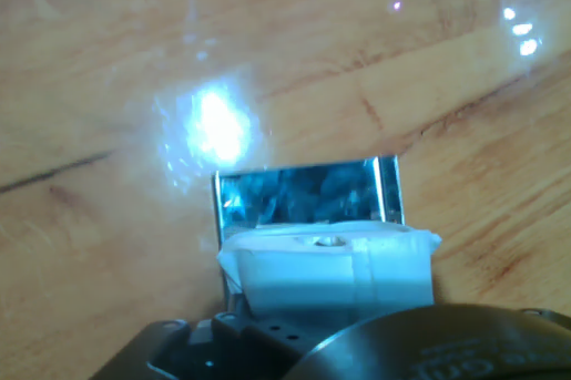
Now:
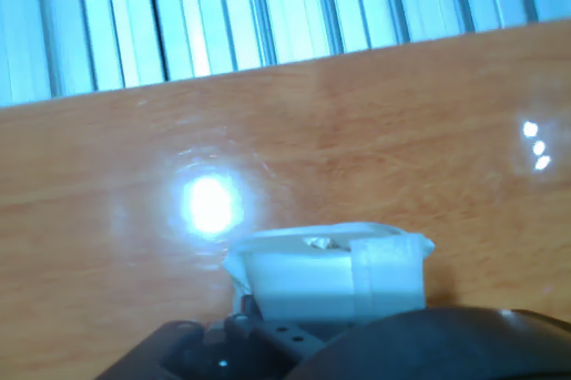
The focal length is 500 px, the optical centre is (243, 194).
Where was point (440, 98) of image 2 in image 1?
out of view
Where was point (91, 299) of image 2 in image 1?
[220, 49]
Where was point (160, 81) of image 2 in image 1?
out of view
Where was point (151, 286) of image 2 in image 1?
[279, 27]
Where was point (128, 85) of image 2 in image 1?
out of view
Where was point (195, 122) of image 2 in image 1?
out of view
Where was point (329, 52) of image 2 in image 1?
out of view
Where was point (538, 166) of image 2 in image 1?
out of view
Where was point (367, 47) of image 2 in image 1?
out of view
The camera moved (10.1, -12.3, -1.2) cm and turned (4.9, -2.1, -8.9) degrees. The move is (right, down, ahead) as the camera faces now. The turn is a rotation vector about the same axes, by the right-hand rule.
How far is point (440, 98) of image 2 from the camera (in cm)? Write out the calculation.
Match in image 1: out of view, so can't triangulate
Depth ≈ 32.7 cm
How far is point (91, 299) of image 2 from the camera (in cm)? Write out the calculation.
Match in image 1: (220, 49)
Lens distortion: small
Without the rotation = (220, 49) rotated by (-4.9, 2.1, 8.9) degrees = (258, 94)
Shift in y = 94 - 299 = -205 px
Pixels from centre = 94 - 194 = -100 px
Depth = (focal length * move down - pixels from centre * move ahead) / shift = (500 * (-12.3) - (-100) * (-1.2)) / (-205) = (-6150 - 120) / (-205) = -6270 / (-205) = 30.6 cm
